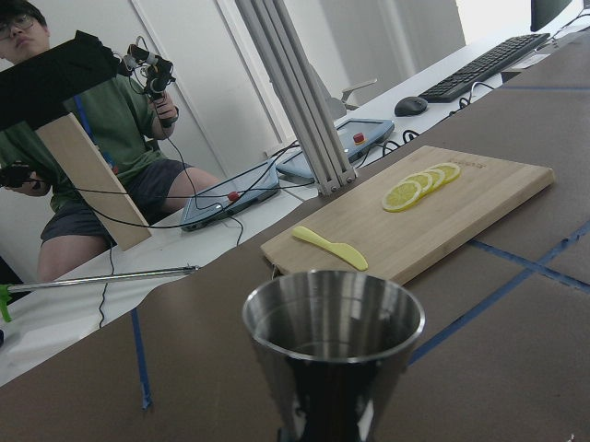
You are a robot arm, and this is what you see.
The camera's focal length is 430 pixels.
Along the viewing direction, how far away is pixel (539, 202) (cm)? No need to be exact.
50 cm.
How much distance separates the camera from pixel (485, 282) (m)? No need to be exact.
0.43 m.
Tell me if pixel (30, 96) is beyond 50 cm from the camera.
Yes.
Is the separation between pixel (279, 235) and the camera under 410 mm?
No.
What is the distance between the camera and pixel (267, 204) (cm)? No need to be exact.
110 cm.
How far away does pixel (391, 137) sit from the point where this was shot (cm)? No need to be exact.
115 cm.
